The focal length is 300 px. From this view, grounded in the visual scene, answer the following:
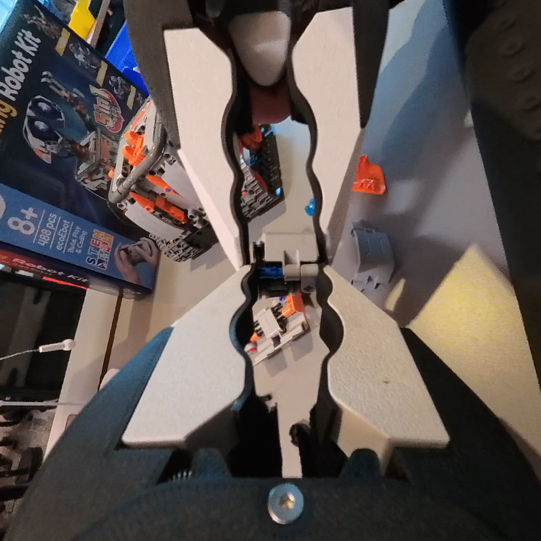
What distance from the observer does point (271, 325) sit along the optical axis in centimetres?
24.3

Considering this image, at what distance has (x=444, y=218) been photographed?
191 millimetres

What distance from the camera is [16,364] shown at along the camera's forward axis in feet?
3.96

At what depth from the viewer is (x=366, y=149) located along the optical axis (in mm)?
257

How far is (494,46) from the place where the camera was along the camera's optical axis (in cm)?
18.9

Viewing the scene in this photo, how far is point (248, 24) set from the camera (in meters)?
0.13

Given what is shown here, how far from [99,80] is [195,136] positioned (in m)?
0.43

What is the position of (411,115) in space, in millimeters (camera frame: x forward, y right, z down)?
(238, 112, -120)

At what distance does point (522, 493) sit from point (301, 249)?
10.7 cm

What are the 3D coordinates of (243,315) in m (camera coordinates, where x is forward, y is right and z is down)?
(0.100, -0.009, 0.016)

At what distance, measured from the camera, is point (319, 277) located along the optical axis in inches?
5.01

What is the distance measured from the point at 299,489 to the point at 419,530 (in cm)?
1.9

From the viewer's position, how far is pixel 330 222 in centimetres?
13.6

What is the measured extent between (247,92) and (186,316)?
0.376ft

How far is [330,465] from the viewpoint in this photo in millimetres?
182

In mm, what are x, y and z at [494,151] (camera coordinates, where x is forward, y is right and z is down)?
(170, 130, -68)

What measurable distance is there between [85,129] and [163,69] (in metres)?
0.36

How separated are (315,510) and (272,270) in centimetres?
10.0
